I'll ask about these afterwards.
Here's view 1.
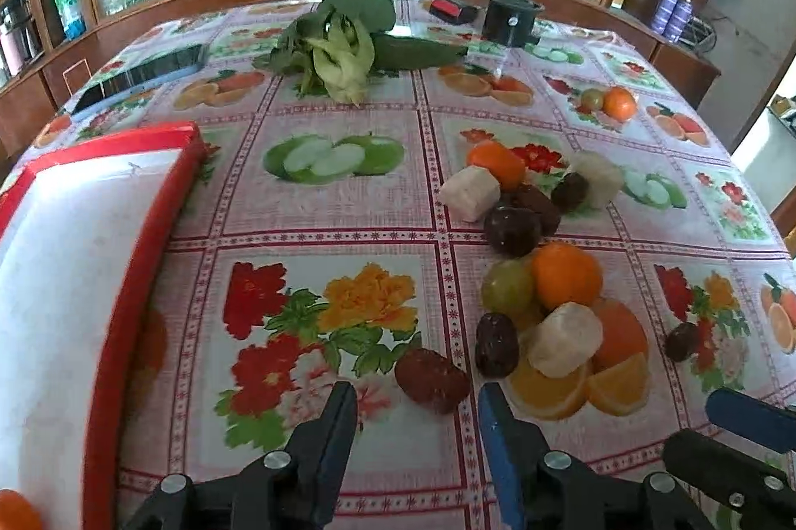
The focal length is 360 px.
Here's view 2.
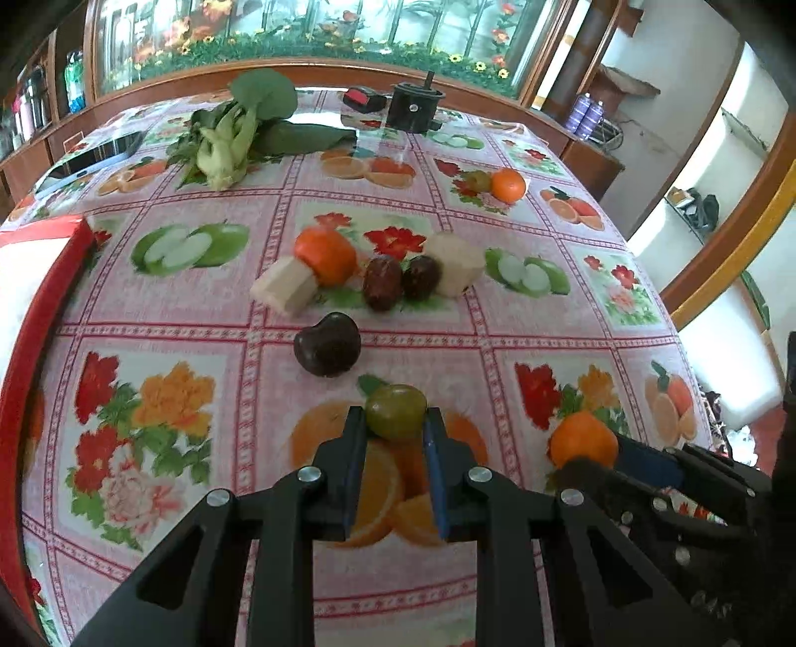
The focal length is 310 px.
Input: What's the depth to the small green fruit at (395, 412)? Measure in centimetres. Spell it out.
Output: Eleven centimetres
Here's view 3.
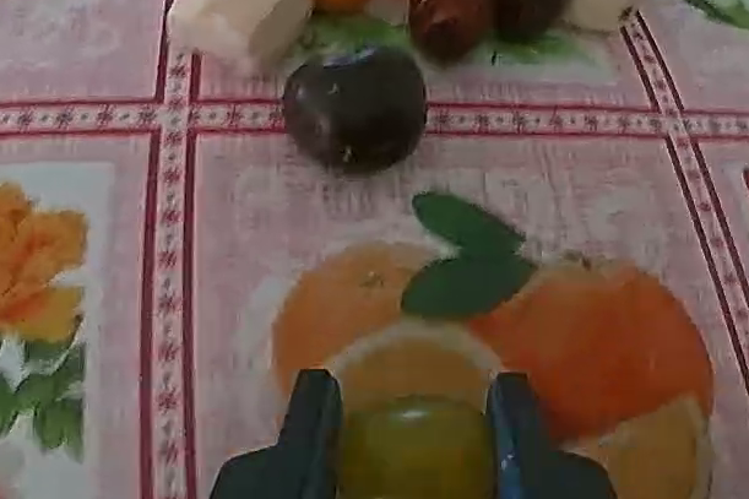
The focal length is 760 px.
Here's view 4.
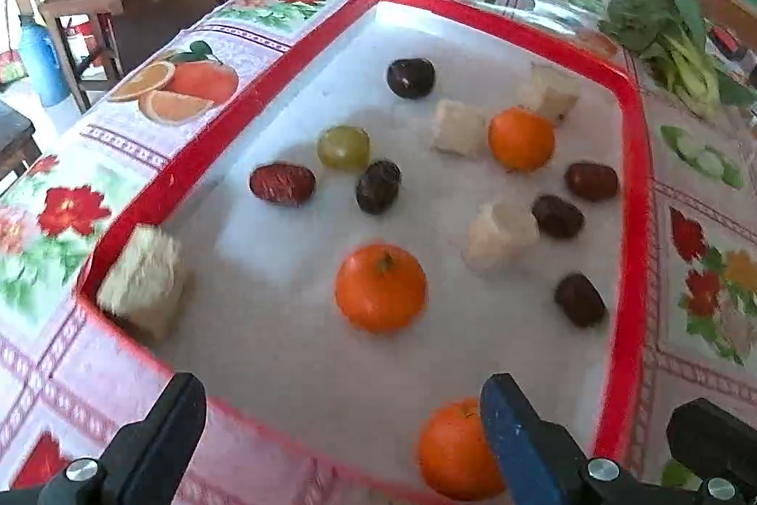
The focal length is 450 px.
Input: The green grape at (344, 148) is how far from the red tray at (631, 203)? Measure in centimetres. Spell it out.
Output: Fifteen centimetres
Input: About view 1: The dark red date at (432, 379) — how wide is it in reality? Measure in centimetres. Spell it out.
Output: Three centimetres
